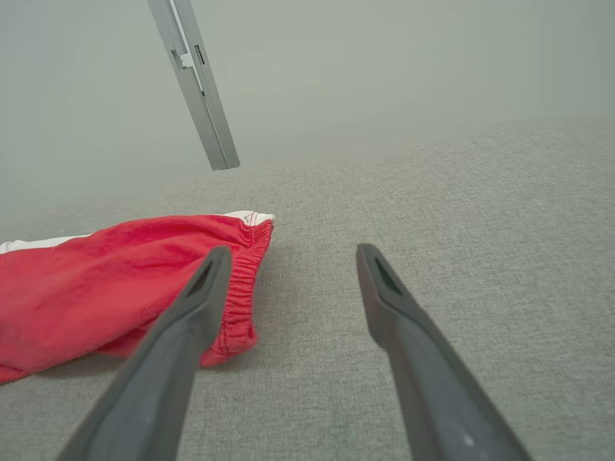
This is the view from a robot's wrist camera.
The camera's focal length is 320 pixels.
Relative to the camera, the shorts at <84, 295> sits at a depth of 18.9 centimeters.
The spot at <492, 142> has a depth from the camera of 35.9 centimeters.
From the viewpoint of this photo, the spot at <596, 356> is 16.3 centimeters away.
